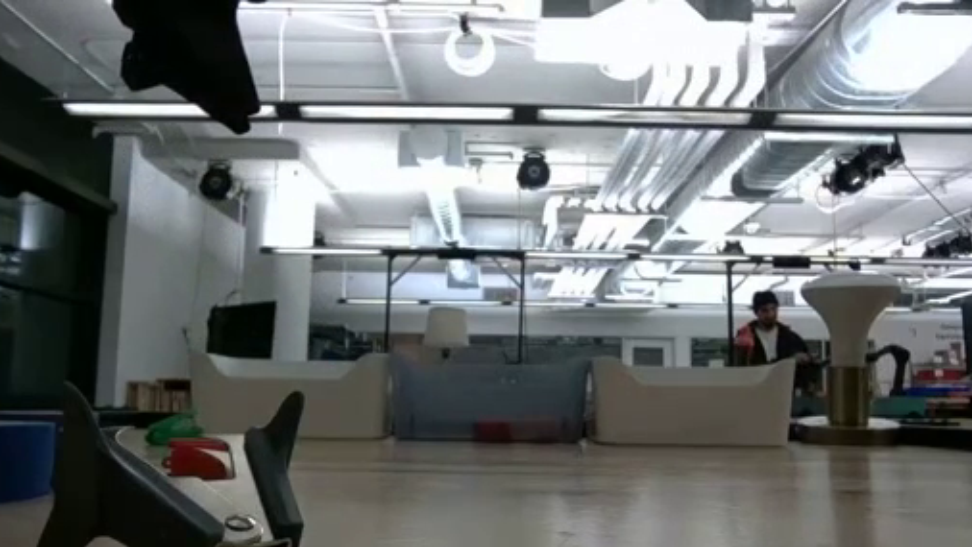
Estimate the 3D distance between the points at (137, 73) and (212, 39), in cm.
9.5
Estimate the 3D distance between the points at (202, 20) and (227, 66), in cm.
3.0
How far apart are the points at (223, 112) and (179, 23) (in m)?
0.064
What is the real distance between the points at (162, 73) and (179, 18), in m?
0.062
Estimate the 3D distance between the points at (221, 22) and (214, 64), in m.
0.029
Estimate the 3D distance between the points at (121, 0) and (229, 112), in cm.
8.7
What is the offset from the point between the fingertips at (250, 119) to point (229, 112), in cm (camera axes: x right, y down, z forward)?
-1.7, -0.7, 0.6
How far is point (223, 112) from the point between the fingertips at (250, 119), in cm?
2.1
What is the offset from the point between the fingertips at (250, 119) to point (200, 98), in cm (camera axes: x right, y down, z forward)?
-3.4, -1.4, 0.0
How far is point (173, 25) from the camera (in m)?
0.375
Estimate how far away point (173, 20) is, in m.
0.372
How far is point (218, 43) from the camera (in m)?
0.394
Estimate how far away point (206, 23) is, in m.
0.391
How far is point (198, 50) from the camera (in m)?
0.385
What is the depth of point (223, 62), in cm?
39.5
